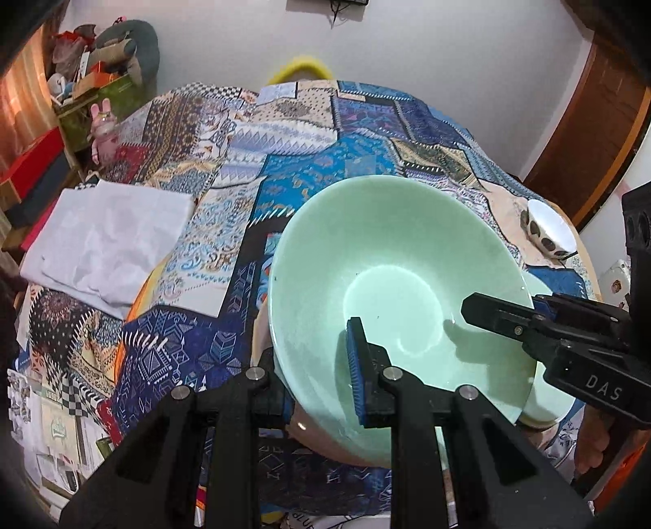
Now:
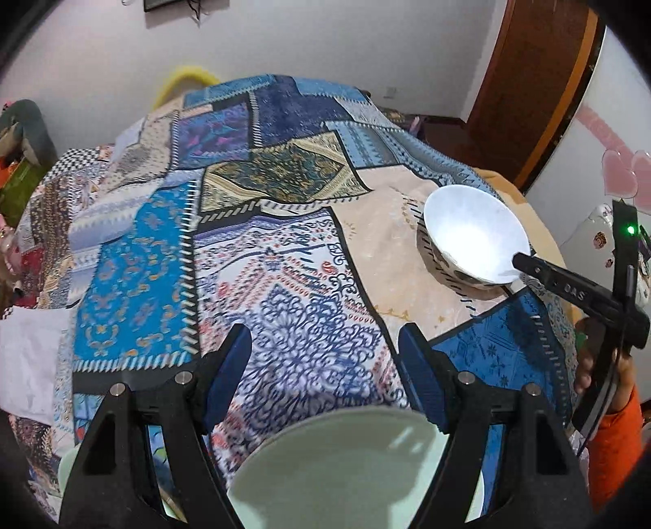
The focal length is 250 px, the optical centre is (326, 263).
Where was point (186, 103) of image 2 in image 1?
[341, 86]
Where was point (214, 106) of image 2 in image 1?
[366, 99]
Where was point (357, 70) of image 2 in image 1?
[447, 110]
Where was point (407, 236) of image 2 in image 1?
[516, 219]
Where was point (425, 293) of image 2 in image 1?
[528, 246]
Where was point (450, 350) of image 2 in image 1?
[544, 274]
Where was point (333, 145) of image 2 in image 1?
[463, 158]
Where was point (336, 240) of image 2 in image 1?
[486, 205]
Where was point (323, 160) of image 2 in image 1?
[459, 165]
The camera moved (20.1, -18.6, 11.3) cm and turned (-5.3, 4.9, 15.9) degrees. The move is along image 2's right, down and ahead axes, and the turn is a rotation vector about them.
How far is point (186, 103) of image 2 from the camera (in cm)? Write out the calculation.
Same point in image 1: (341, 86)
Lens distortion: too large to triangulate
Estimated depth: about 48.9 cm
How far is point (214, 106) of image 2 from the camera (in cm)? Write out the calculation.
Same point in image 1: (366, 99)
Lens distortion: too large to triangulate
Estimated depth: about 49.3 cm
